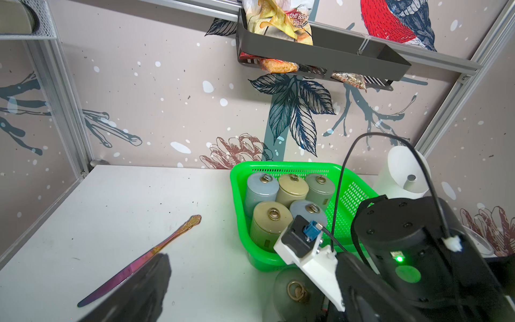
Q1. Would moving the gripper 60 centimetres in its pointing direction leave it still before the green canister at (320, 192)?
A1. no

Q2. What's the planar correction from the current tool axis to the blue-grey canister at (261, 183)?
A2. 1.8 centimetres right, then 15.6 centimetres down

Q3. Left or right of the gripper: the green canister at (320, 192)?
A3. right

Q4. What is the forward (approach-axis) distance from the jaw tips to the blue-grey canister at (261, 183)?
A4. approx. 29.2 centimetres

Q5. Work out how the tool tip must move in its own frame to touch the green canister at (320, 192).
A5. 16.8 centimetres right, then 19.2 centimetres down, then 30.6 centimetres forward

